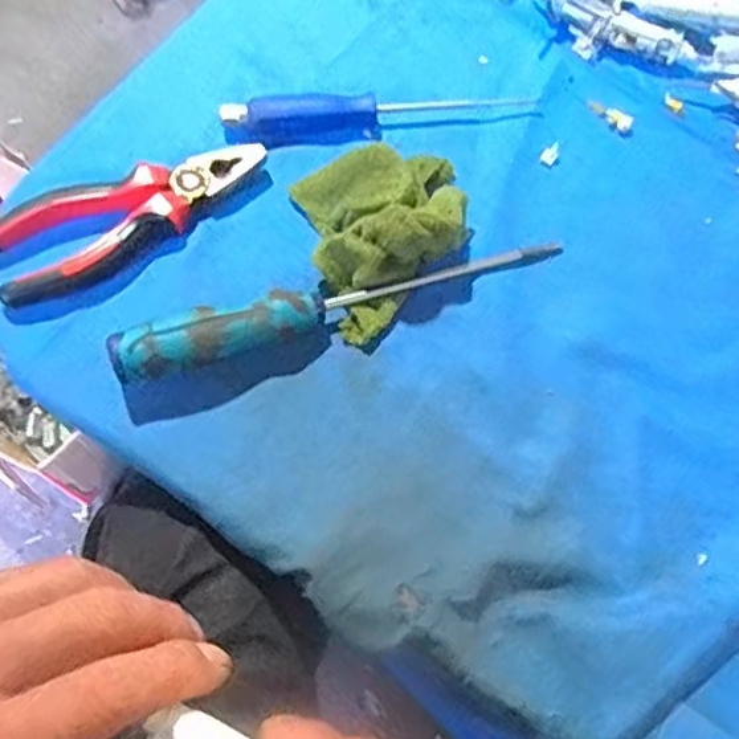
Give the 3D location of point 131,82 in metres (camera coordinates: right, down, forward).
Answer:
(-0.144, -0.173, 0.463)

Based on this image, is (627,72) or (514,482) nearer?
(514,482)

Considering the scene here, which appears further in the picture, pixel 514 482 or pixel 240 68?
pixel 240 68

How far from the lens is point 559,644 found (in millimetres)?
356

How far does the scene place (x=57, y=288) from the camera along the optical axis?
0.403 metres

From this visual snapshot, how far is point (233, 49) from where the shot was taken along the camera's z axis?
0.480m

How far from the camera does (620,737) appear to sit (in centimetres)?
33.8

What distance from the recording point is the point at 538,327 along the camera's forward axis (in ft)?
1.381

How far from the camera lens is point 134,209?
0.415m

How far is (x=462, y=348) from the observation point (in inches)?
16.24

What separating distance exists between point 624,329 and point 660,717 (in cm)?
19.5

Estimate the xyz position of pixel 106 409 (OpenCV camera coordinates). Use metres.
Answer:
(-0.131, 0.020, 0.382)

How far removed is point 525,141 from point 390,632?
298 mm

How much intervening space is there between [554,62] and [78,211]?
0.309m

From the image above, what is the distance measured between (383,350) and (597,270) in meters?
0.134

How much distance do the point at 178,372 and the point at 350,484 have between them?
10.4 centimetres

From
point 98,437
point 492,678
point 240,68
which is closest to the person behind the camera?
point 492,678

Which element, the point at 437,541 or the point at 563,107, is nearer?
the point at 437,541

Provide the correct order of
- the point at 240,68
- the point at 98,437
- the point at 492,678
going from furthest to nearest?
the point at 240,68 → the point at 98,437 → the point at 492,678

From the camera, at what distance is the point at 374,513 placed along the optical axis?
1.222 feet

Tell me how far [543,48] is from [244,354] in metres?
0.287

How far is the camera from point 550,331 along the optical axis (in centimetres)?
42.0

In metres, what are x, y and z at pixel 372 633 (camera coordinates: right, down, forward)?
(0.002, 0.122, 0.355)
